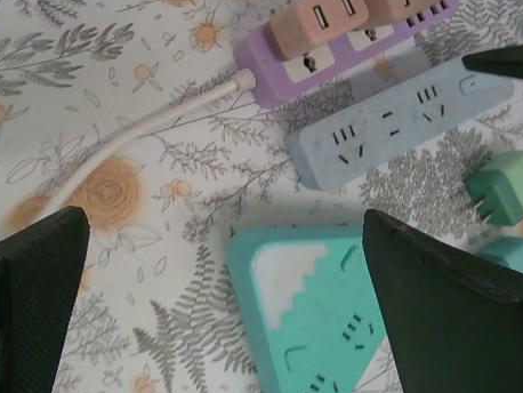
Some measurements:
The purple power strip lies to the gripper's right.
The estimated depth of the purple power strip from the camera is 272 mm.
The remaining forward travel before the fingers are even with the plug at pixel 506,189 is 110 mm.
The left/right gap between the gripper fingers and the socket at pixel 359,137 measures 87 mm to the right.
In the gripper's forward direction, the gap from the tips to the socket at pixel 359,137 measures 116 mm.
